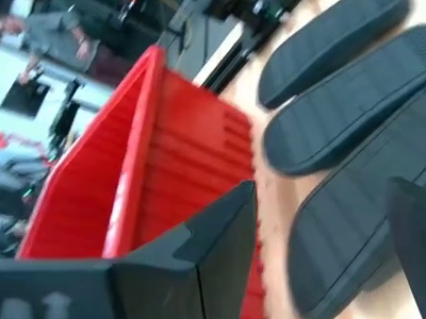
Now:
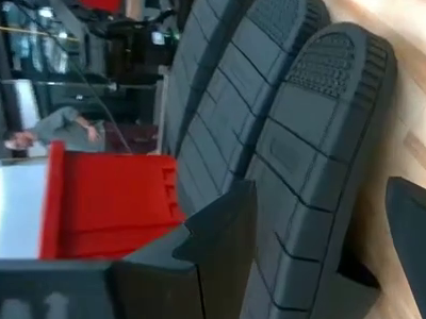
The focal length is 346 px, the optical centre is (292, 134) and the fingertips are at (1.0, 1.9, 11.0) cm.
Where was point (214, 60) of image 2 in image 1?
[339, 62]
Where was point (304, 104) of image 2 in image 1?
[423, 129]
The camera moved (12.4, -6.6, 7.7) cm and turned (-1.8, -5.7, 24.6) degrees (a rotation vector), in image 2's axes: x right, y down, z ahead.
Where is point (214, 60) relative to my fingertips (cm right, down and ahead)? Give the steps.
Match in image 1: (339, 62)
Lens distortion: small
Without the rotation = (339, 62) rotated by (1.8, 5.7, -24.6) degrees = (336, 29)
Disparity in x = 336 − 214 = 122 px
Pixels from centre = 336 − 292 = 44 px
Depth = (focal length × move right − pixels from centre × move ahead) ÷ disparity = (346 × 12.4 − 44 × 7.7) ÷ 122 = (4290.4 − 338.8) ÷ 122 = 3951.6 ÷ 122 = 32.4 cm
Right of the camera = (x − centre x) × depth ÷ focal length = (214 − 292) × 32.4 ÷ 346 = -7.3 cm
Down from the camera = (y − centre y) × depth ÷ focal length = (60 − 134) × 32.4 ÷ 346 = -6.9 cm
Offset = (right, down, depth) − fingertips = (-7.3, -6.9, 32.4) − (1.0, 1.9, 11.0) = (-8.3, -8.8, 21.4) cm
Would the fingertips close on that exact spot? no
